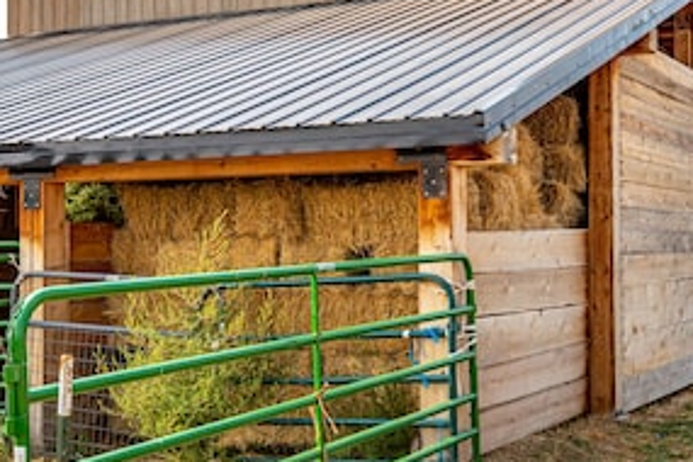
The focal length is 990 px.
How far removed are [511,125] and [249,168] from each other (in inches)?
74.5

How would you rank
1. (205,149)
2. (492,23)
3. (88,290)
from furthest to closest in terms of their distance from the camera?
(492,23)
(205,149)
(88,290)

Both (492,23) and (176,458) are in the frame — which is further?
(492,23)

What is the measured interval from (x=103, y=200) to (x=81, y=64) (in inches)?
125

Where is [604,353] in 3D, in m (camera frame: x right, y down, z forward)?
(2.21, 1.05, 8.36)

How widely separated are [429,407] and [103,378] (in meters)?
2.74

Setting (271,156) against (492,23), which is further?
(492,23)

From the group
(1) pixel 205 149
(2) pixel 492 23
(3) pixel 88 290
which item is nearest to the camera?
(3) pixel 88 290

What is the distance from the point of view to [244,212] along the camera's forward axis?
7380mm

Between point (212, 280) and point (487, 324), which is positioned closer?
point (212, 280)

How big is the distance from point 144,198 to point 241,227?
3.26 feet

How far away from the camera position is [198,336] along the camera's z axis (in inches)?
235

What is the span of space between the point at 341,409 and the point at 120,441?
1.92 m

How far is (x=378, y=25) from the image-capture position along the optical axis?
31.5ft

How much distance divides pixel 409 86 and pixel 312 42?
10.2 ft

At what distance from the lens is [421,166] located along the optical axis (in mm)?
5852

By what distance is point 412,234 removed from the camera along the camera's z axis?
677 centimetres

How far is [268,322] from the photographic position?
22.2ft

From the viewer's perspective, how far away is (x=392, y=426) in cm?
500

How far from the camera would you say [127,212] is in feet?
26.2

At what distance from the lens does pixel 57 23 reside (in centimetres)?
1419

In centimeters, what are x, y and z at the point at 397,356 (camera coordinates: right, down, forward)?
(36, 86, 680)

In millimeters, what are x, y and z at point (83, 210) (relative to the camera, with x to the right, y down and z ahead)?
(-2129, -172, 8194)
